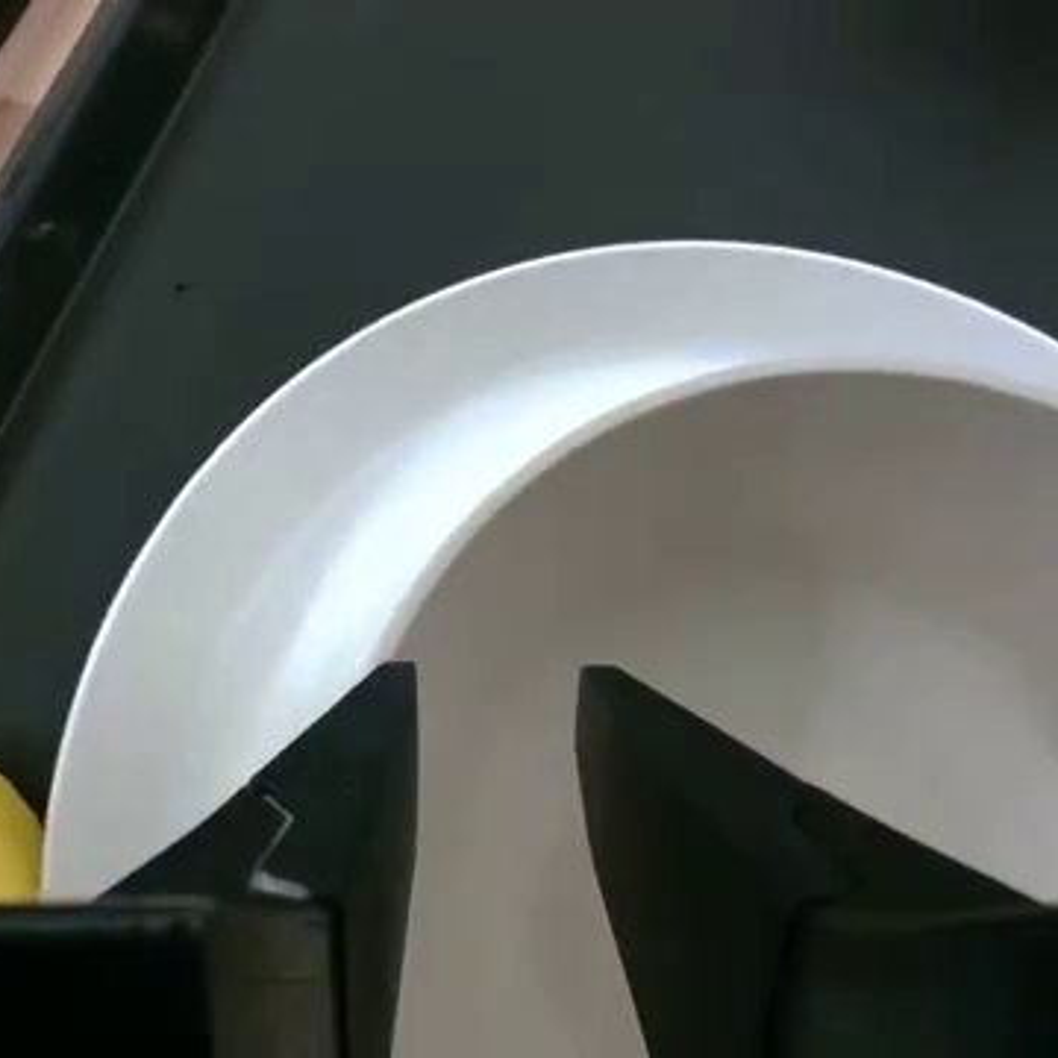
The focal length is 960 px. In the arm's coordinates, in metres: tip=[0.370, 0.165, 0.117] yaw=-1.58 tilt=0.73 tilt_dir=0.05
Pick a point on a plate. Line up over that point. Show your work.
Plate: pixel (260, 592)
Spot straight below the gripper: (487, 796)
Error right in the picture ≈ -0.044 m
Error up in the picture ≈ 0.038 m
Picture right, in the arm's axes = (cos(yaw), sin(yaw)) = (cos(-1.58), sin(-1.58)) = (-0.009, -1.000)
Picture up, in the arm's axes = (-sin(yaw), cos(yaw)) = (1.000, -0.009)
Move = error right × picture right + error up × picture up = -0.044 × (-0.009, -1.000) + 0.038 × (1.000, -0.009) = (0.038, 0.044) m
Target = tip + move = (0.370, 0.165) + (0.038, 0.044) = (0.408, 0.209) m
Distance to move = √(0.038² + 0.044²) = 0.058 m
Lined up before the move (within 0.02 m)? 0.058 ≥ 0.02, so no
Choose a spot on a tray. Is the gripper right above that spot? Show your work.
Tray: pixel (433, 148)
Spot straight below the gripper: (487, 796)
Error right in the picture ≈ -0.010 m
Error up in the picture ≈ 0.164 m
Picture right, in the arm's axes = (cos(yaw), sin(yaw)) = (cos(-1.58), sin(-1.58)) = (-0.009, -1.000)
Picture up, in the arm's axes = (-sin(yaw), cos(yaw)) = (1.000, -0.009)
Move = error right × picture right + error up × picture up = -0.010 × (-0.009, -1.000) + 0.164 × (1.000, -0.009) = (0.164, 0.009) m
Target = tip + move = (0.370, 0.165) + (0.164, 0.009) = (0.534, 0.174) m
Distance to move = √(0.164² + 0.009²) = 0.164 m
Lined up (within 0.02 m)? 0.164 ≥ 0.02, so no
